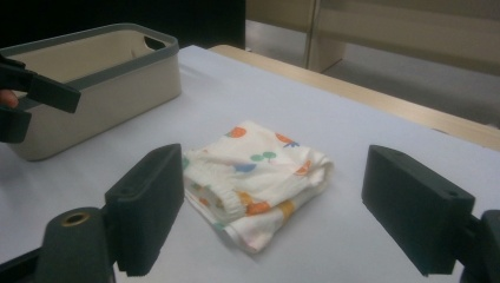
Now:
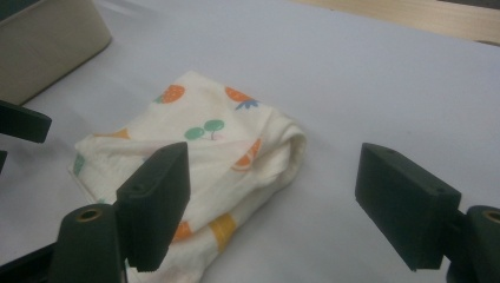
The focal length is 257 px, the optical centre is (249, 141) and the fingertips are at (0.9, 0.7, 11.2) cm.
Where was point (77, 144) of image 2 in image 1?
[185, 152]
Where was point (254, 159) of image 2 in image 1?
[308, 170]
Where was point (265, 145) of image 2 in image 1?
[313, 164]
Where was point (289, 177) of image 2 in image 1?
[321, 189]
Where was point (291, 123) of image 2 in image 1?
[325, 155]
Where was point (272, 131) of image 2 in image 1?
[316, 158]
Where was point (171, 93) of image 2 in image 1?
[237, 132]
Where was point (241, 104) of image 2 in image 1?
[287, 144]
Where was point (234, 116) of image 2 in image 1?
[282, 151]
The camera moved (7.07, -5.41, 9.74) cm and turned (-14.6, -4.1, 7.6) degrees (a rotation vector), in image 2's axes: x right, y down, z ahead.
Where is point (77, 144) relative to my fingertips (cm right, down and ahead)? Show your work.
Match in image 1: (185, 152)
Lens distortion: small
Without the rotation = (185, 152) rotated by (14.6, 4.1, -7.6) degrees = (201, 93)
Shift in x = 201 − 77 = 124 px
Pixels from centre = 201 − 249 = -48 px
Depth = (focal length × move right − pixels from centre × move ahead) / shift = (257 × 7.07 − (-48) × 9.74) / 124 = (1816.99 − (-467.52)) / 124 = 2284.51 / 124 = 18.4 cm
Right of the camera = (x − centre x) × depth / focal length = (77 − 249) × 18.4 / 257 = -12.3 cm
Down from the camera = (y − centre y) × depth / focal length = (144 − 141) × 18.4 / 257 = 0.2 cm
Offset = (right, down, depth) − fingertips = (-12.3, 0.2, 18.4) − (0.9, 0.7, 11.2) = (-13.2, -0.5, 7.2) cm
Is that point where the fingertips would close? no
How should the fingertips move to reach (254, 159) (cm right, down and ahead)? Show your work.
Match in image 1: (308, 170)
Lens distortion: small
Without the rotation = (308, 170) rotated by (14.6, 4.1, -7.6) degrees = (327, 95)
Shift in x = 327 − 254 = 73 px
Pixels from centre = 327 − 249 = 78 px
Depth = (focal length × move right − pixels from centre × move ahead) / shift = (257 × 7.07 − 78 × 9.74) / 73 = (1816.99 − 759.72) / 73 = 1057.27 / 73 = 14.5 cm
Right of the camera = (x − centre x) × depth / focal length = (254 − 249) × 14.5 / 257 = 0.3 cm
Down from the camera = (y − centre y) × depth / focal length = (159 − 141) × 14.5 / 257 = 1.0 cm
Offset = (right, down, depth) − fingertips = (0.3, 1.0, 14.5) − (0.9, 0.7, 11.2) = (-0.6, 0.3, 3.3) cm
Is that point where the fingertips would close? no
